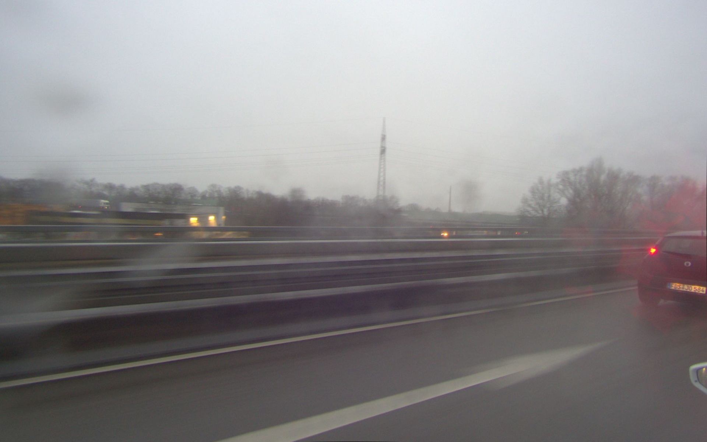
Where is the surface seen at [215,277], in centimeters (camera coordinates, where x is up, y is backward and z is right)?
(-71, -503, -195)

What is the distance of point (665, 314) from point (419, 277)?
3.78 m

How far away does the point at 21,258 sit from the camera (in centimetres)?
416

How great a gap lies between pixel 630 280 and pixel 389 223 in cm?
1302

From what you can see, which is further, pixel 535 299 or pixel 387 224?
pixel 387 224

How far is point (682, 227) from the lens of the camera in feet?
18.2

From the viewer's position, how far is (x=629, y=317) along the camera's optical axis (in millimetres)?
5840

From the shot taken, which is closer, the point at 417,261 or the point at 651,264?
the point at 651,264

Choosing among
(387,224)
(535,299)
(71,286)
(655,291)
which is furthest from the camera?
(387,224)

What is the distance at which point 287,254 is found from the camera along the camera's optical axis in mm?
5745

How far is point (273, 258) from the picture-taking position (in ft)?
19.9

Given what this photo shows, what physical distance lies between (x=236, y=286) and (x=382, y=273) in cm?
253

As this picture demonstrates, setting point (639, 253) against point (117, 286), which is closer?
point (117, 286)

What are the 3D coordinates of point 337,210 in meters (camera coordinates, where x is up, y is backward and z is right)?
(1.99, -56.60, -2.89)

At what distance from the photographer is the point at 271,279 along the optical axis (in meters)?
5.40

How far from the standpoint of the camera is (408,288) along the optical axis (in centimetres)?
743

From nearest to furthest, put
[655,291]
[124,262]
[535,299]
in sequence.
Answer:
[124,262] → [655,291] → [535,299]

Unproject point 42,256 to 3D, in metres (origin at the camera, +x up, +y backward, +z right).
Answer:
(-0.38, -4.27, -3.69)

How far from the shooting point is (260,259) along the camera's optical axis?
6056mm

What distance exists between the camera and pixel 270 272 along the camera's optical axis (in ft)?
18.0

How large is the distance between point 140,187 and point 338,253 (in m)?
39.2

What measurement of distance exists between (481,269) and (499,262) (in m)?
0.62

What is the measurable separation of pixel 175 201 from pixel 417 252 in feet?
121
